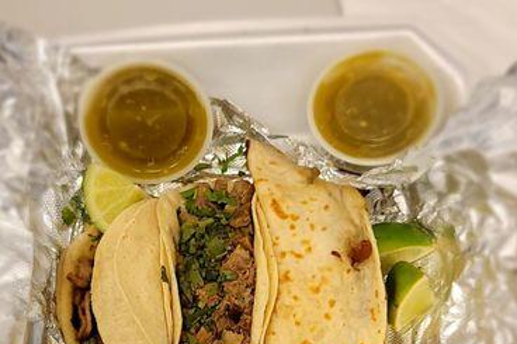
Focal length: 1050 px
### To grasp the green sauce @ (145,122), what opening width is needed? Roughly is fine.
Approx. 62 mm

### The lime wedge @ (108,194) width? Roughly is fine.
Approx. 31 mm

### The green sauce @ (145,122) to the flour tortilla @ (315,291), how far? Roughly is fine.
Approx. 143 mm

